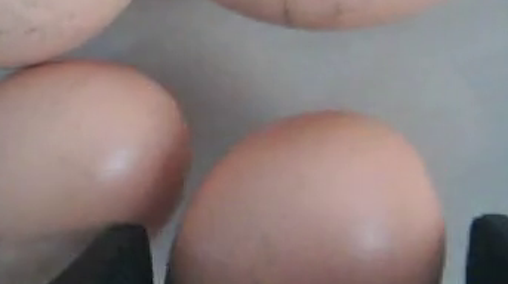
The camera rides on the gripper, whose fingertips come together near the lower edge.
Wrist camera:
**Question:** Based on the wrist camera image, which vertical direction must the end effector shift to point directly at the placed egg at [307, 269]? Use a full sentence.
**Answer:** To point right at the placed egg at [307, 269], the image-frame shift for the gripper is up.

